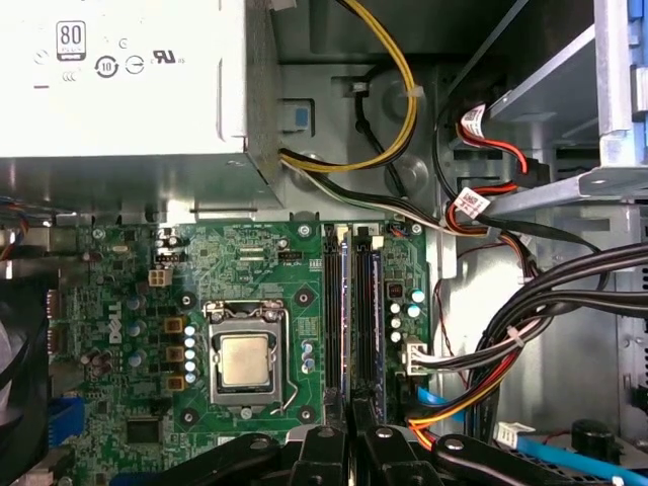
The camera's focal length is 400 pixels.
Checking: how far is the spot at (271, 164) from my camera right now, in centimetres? I'd estimate 19.1 centimetres.
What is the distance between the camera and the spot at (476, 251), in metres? I'd estimate 0.277 metres.
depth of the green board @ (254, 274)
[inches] 10.2 inches.
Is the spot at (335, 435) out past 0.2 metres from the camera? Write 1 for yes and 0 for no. 0
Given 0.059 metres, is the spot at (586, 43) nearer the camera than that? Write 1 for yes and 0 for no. 0
